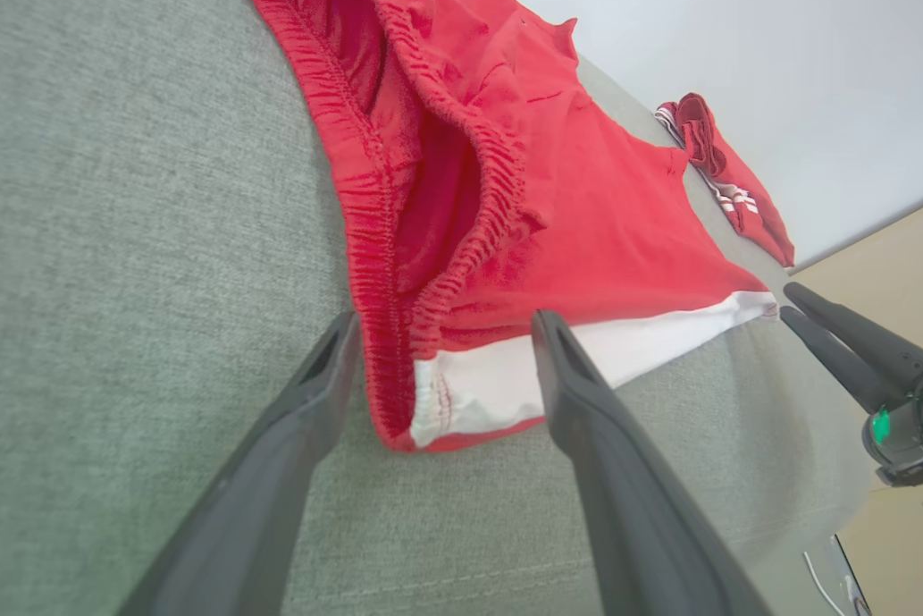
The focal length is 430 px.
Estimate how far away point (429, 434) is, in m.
0.133
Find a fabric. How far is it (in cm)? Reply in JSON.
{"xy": [687, 118], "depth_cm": 49.2}
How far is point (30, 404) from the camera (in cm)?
8.8
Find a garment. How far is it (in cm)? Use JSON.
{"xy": [469, 109], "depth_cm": 14.3}
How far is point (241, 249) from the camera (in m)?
0.123
